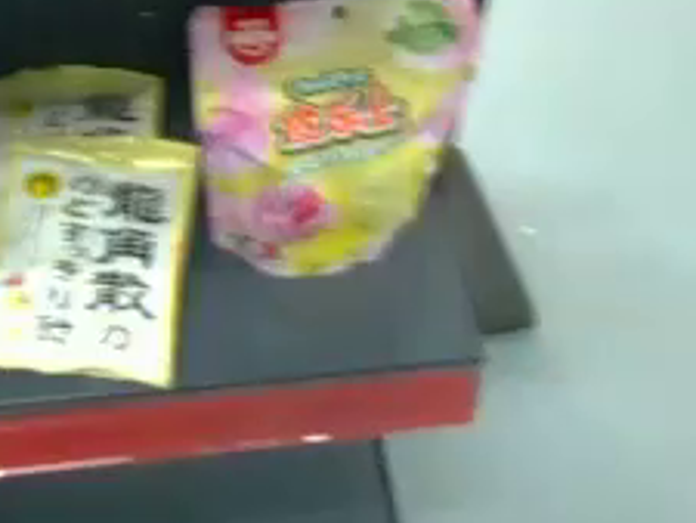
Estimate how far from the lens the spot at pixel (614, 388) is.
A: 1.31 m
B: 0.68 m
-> A
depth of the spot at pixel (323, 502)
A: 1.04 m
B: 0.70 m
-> A
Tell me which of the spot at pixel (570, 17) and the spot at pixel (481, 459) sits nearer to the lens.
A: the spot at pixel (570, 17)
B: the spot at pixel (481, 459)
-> B
